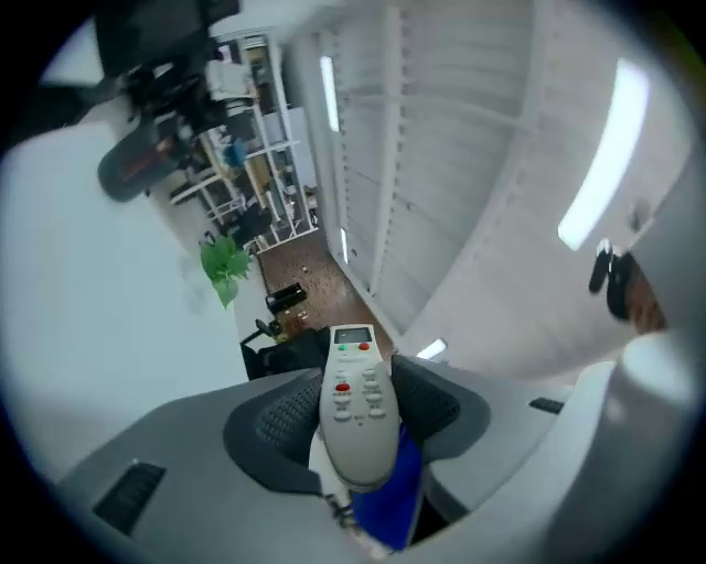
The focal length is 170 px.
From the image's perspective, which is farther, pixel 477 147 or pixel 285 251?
pixel 285 251

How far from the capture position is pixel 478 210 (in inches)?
57.25

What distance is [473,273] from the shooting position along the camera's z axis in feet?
6.009

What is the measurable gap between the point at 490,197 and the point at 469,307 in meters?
1.496

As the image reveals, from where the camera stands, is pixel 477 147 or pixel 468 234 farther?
pixel 468 234

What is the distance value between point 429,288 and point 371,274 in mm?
1911

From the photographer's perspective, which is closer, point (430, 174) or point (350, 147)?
point (430, 174)

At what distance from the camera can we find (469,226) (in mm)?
1632

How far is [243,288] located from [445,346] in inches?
146.94

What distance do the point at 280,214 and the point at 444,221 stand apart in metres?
3.224

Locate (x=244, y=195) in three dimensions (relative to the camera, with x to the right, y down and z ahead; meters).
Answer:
(-2.027, -1.519, 2.516)

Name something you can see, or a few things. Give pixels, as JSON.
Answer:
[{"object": "remote control", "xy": [355, 403]}]

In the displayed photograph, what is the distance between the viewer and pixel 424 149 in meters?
1.603

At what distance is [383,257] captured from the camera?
3.646m

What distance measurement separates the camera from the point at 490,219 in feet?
4.188

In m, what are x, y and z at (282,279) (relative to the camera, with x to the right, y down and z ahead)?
(-2.287, 0.024, 4.991)

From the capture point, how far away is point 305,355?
4.347 ft

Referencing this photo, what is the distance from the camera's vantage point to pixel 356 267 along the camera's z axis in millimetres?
5267
